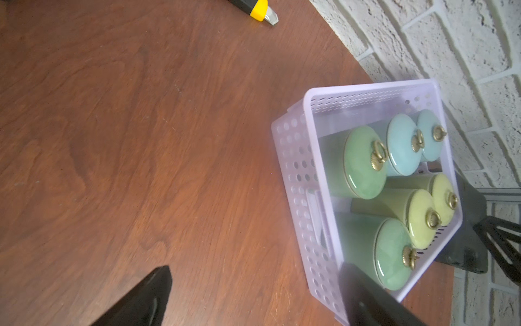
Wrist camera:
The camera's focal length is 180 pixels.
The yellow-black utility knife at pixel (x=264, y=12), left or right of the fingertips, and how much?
1.2 cm to the right
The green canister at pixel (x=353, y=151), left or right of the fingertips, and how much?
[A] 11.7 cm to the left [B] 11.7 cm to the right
B
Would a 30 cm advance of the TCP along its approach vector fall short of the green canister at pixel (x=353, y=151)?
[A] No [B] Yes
A
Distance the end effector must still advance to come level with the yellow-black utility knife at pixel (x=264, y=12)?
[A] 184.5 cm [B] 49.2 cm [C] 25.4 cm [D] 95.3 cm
C
